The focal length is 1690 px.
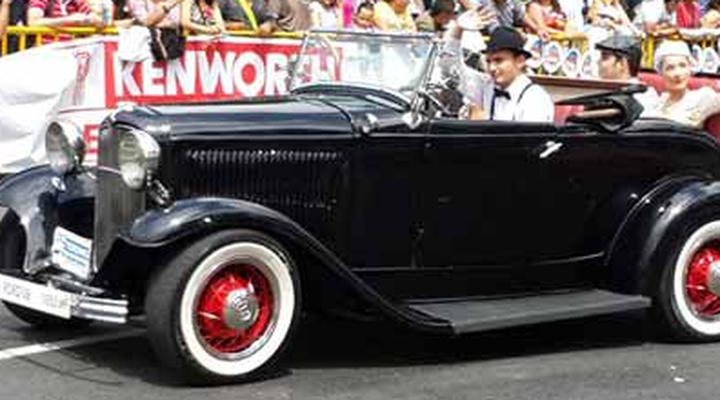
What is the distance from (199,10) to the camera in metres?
14.7

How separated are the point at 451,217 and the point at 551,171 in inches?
22.4

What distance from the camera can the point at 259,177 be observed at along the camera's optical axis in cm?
727

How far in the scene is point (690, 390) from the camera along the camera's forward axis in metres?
7.18

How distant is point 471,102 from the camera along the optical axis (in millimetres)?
7993

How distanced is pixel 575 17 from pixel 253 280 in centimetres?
1187

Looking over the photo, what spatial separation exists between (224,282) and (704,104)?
3197 millimetres

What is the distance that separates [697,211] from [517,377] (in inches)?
54.8

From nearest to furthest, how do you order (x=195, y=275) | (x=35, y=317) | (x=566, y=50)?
(x=195, y=275)
(x=35, y=317)
(x=566, y=50)

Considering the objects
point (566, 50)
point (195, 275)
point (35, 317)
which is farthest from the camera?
point (566, 50)

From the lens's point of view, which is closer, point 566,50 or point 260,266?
point 260,266

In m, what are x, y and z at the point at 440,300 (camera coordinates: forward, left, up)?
(7.79, -0.37, -0.46)

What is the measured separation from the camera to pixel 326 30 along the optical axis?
836cm

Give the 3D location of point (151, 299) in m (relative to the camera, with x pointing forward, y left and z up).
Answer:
(6.85, 0.84, -0.40)

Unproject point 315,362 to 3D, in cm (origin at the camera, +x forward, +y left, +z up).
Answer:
(759, 20, -73)

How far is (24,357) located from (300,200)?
56.1 inches

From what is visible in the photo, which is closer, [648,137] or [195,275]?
[195,275]

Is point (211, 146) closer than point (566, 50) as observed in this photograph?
Yes

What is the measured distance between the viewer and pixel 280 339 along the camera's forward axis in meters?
7.14

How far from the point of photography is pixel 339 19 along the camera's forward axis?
52.5 feet

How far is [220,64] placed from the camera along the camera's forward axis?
558 inches

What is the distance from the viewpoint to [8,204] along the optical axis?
26.5ft

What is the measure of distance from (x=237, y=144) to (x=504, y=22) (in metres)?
10.4
